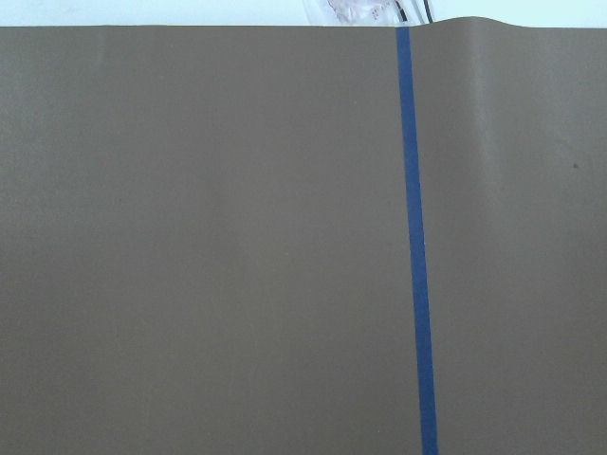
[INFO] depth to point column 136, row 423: 272 mm
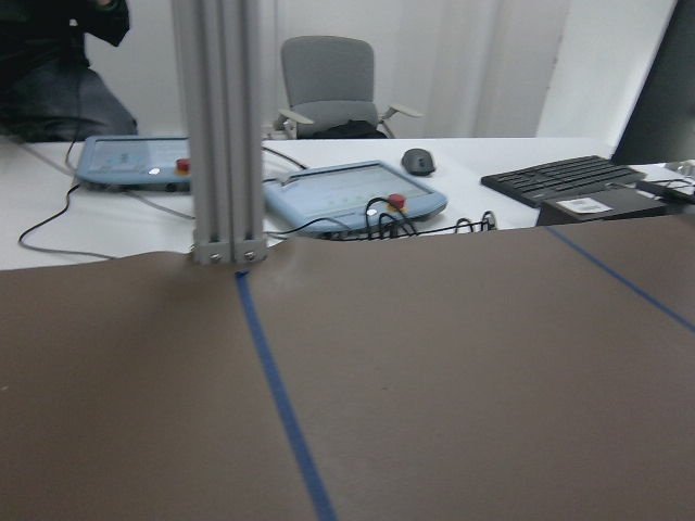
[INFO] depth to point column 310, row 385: 340 mm
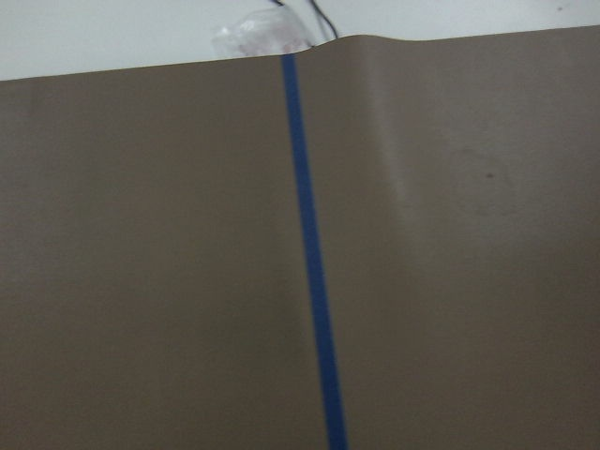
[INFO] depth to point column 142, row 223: 277 mm
